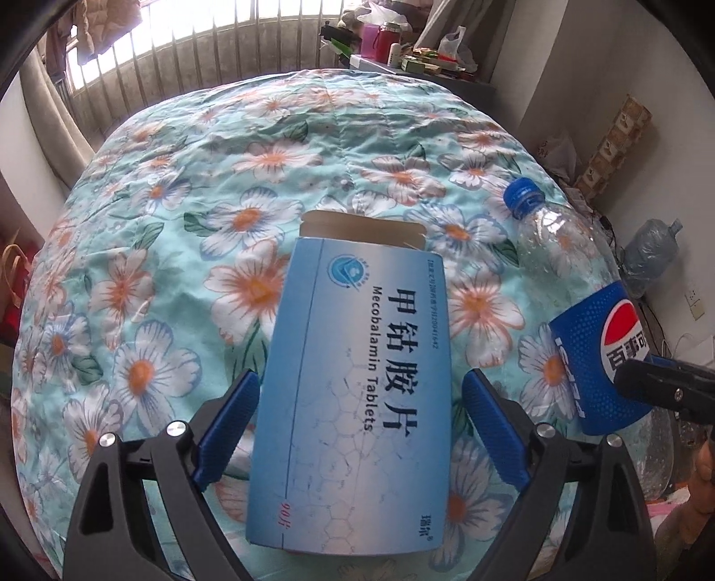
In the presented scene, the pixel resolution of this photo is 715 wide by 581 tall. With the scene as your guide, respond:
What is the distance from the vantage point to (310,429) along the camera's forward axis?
3.30 inches

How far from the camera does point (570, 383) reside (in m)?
0.13

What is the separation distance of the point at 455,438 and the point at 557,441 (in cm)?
5.6

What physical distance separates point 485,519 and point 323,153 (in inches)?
10.62

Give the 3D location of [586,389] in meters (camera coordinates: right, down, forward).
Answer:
(0.132, 0.052, 0.112)

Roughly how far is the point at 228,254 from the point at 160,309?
5.2 cm

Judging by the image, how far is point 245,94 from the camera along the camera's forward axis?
249 millimetres

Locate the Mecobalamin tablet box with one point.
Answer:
[358,393]

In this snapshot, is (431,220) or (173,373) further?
(431,220)

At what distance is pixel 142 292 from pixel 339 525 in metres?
0.16

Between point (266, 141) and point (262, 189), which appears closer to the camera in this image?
point (262, 189)

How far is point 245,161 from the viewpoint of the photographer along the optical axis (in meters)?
0.19

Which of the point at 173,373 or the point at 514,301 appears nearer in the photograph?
the point at 173,373

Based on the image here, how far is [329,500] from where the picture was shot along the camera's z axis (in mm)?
75

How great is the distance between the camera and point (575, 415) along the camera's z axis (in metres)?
0.12

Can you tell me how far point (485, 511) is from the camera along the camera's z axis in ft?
0.31

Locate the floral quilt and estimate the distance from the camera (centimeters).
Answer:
(179, 224), 15.4 centimeters

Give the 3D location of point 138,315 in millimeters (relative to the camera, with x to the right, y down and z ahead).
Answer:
(-127, 9, 121)

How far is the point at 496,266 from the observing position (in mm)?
161
